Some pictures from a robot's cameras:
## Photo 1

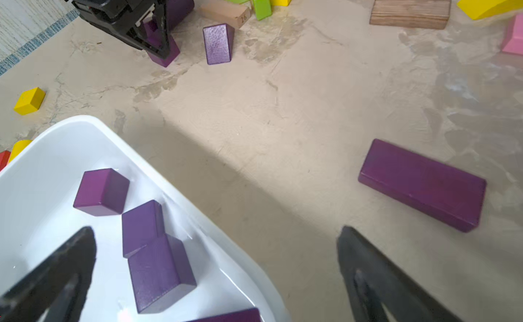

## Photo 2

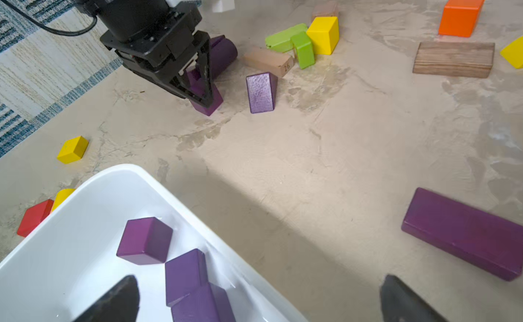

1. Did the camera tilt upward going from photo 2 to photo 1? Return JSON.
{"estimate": "no"}
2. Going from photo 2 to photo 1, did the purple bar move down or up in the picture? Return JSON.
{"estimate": "up"}
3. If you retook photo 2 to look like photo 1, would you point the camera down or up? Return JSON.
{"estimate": "down"}
